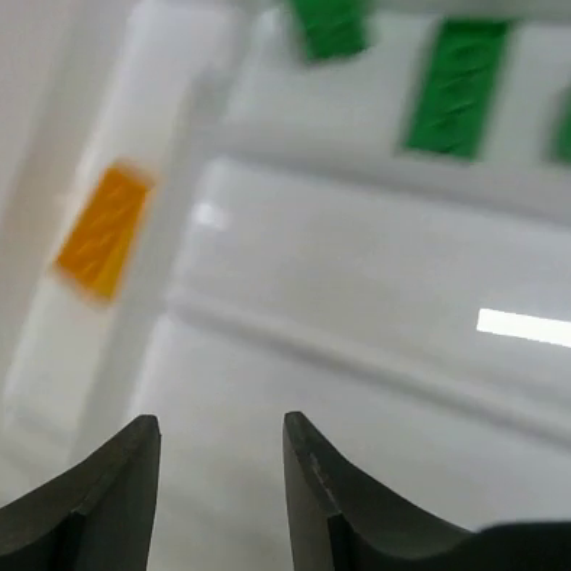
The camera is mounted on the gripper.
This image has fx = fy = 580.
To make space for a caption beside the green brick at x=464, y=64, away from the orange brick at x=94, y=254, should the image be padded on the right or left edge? right
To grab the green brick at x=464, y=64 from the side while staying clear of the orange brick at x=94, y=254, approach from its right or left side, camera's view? right
